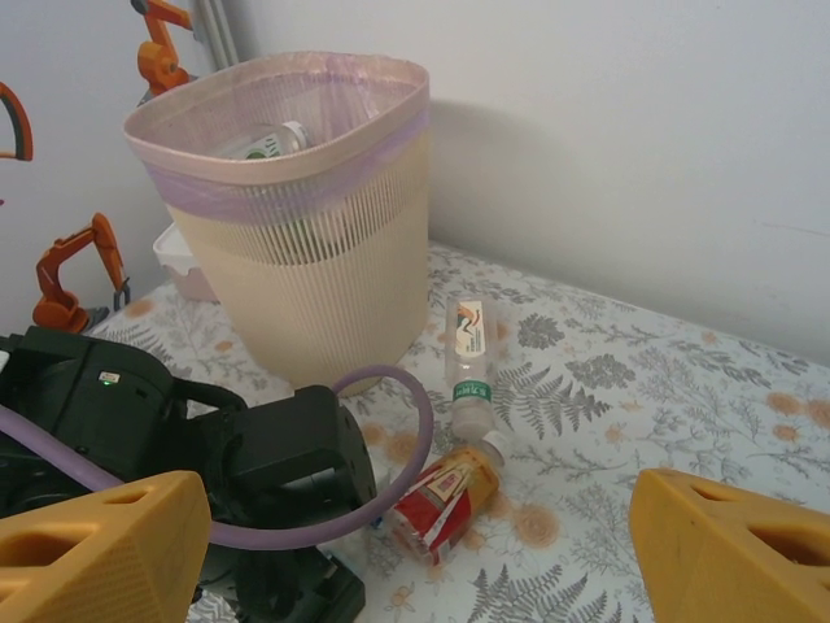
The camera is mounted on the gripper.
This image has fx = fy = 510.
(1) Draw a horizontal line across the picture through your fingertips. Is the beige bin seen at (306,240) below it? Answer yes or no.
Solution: No.
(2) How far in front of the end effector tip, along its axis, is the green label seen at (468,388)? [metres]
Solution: 0.366
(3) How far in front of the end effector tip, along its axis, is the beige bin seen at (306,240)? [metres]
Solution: 0.341
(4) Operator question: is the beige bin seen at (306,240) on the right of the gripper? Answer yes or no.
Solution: No.
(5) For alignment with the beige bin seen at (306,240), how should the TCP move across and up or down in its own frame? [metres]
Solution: left by 0.093 and down by 0.065
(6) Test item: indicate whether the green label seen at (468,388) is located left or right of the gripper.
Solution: right
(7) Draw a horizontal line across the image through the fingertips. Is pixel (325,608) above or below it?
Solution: Below.
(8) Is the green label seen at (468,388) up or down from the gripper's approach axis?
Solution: down
